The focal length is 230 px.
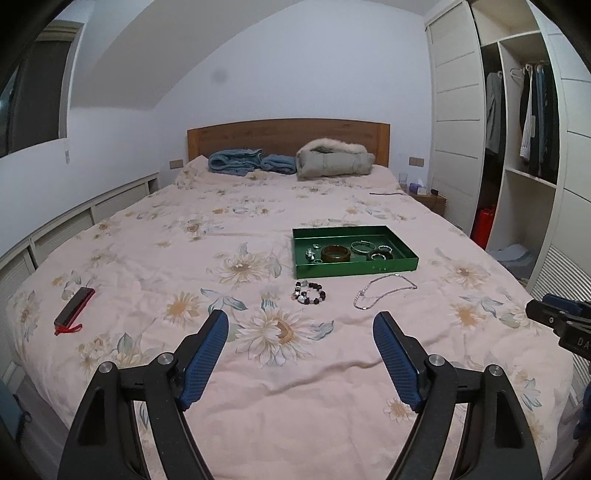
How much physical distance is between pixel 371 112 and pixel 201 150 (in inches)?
62.02

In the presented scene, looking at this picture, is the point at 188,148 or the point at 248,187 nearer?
the point at 248,187

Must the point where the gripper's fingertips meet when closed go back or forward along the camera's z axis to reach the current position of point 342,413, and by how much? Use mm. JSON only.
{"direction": "forward", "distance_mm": 96}

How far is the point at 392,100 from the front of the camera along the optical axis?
1.600m

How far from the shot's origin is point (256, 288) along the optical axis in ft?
1.485

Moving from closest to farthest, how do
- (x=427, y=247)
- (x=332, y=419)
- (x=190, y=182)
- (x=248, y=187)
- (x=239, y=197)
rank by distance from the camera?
(x=332, y=419) → (x=427, y=247) → (x=239, y=197) → (x=248, y=187) → (x=190, y=182)

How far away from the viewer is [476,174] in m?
1.204

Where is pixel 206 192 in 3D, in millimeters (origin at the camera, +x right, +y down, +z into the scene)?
(-584, -365, 1292)

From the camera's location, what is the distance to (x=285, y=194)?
1.162 metres

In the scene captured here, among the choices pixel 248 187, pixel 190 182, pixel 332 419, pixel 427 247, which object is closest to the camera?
pixel 332 419

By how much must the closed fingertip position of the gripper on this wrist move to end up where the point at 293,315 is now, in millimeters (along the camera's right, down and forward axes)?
(-13, 76, 256)

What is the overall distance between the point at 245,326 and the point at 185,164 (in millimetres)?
2132

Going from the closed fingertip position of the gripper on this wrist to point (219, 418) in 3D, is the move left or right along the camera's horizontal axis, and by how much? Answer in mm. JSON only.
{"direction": "left", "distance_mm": 99}

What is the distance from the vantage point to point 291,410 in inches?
9.21

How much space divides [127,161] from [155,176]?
440mm

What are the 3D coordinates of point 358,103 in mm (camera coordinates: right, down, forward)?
(505, -1297, 1640)

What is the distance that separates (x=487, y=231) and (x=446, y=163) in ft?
2.375

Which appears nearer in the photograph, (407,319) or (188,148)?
(407,319)

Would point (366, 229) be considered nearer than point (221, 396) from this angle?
No

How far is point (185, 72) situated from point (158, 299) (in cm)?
225.2

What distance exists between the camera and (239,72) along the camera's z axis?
152.9cm

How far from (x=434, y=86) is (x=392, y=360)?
243.5 centimetres

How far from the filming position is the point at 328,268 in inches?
19.23

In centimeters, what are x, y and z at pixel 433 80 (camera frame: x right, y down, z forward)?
(126.5, -163.2, 142.2)

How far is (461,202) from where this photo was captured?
4.739ft

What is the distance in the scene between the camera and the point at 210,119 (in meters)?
1.730

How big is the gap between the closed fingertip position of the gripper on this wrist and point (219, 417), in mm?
214
